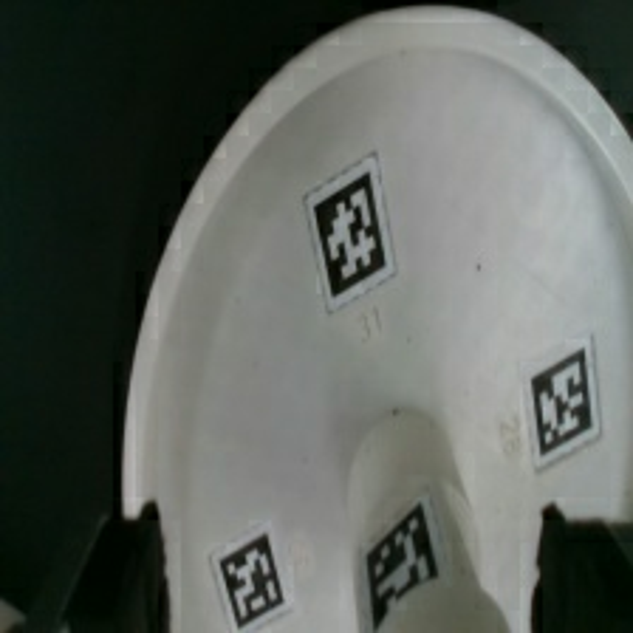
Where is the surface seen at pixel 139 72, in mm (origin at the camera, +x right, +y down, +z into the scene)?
(-58, -43, 145)

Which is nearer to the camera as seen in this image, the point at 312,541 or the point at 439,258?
the point at 439,258

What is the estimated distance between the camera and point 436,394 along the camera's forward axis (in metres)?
0.17

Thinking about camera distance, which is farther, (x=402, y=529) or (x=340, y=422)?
(x=340, y=422)

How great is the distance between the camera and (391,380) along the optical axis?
16.7 cm

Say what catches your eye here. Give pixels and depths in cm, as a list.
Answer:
- disc (312, 340): 16.3 cm
- leg (425, 524): 13.5 cm

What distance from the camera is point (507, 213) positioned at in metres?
0.16

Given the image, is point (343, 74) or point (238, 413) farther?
point (238, 413)

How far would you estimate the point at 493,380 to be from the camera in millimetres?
168

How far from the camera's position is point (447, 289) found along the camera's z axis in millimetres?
161

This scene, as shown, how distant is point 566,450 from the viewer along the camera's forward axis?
17.5 centimetres

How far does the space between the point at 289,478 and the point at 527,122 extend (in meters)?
0.11

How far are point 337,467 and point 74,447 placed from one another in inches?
3.92

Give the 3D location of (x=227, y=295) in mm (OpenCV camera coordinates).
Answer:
(-33, -3, 158)

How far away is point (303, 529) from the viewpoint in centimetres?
17.8

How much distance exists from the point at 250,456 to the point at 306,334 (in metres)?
0.04

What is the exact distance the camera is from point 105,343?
16.2cm

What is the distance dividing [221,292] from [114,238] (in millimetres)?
38
